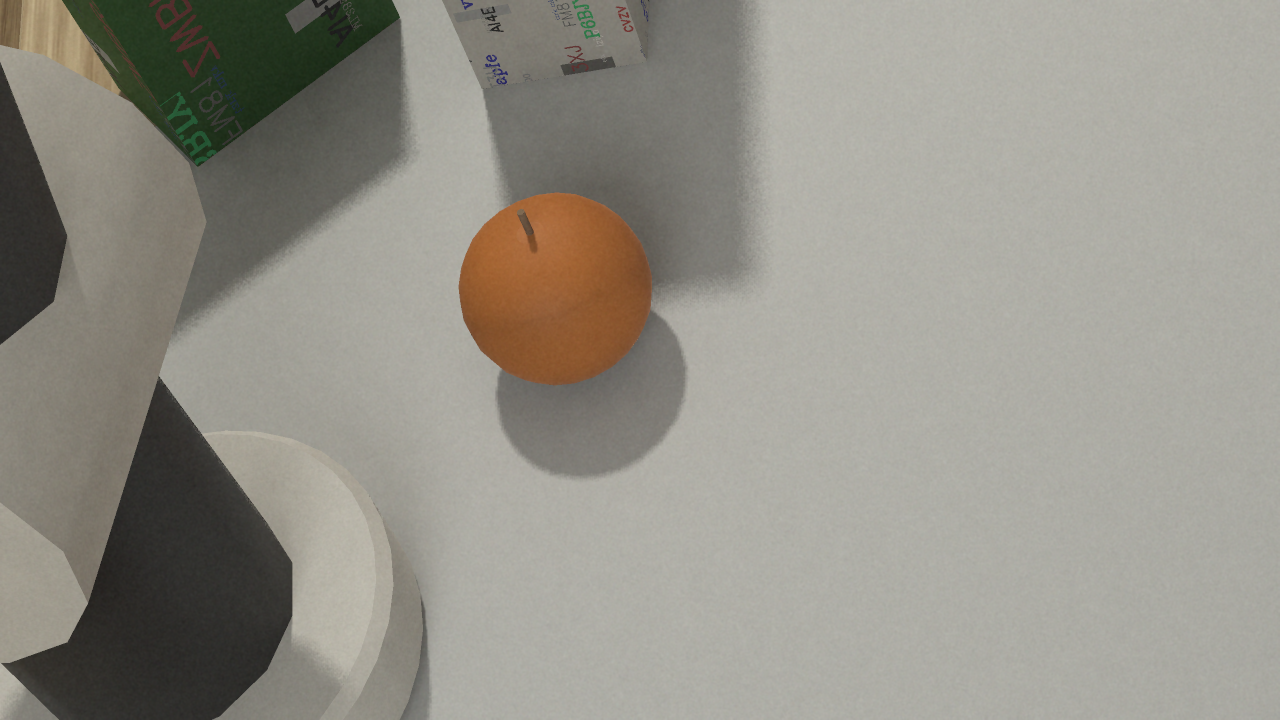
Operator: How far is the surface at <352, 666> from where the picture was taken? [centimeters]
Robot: 60.6
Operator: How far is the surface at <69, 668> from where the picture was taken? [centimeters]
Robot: 57.3
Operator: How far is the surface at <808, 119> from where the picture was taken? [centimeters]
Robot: 73.8
